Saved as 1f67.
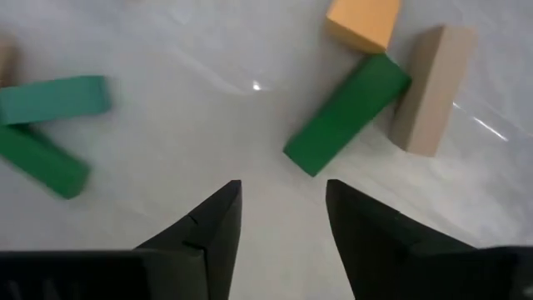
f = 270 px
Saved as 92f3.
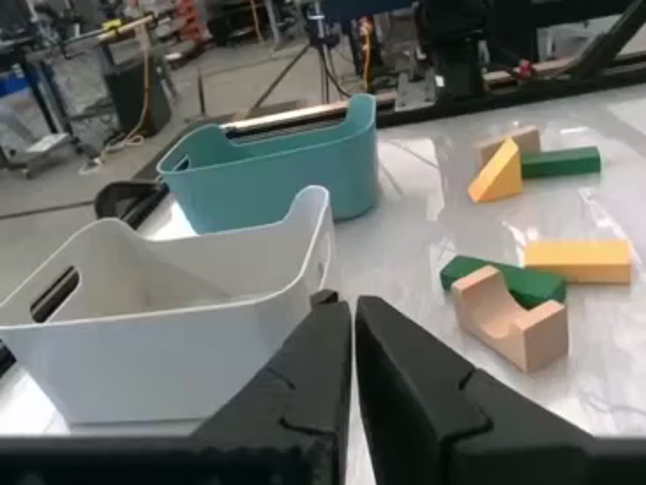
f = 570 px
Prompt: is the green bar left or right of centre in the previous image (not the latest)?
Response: left

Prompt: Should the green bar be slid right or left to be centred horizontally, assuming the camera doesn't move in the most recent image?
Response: left

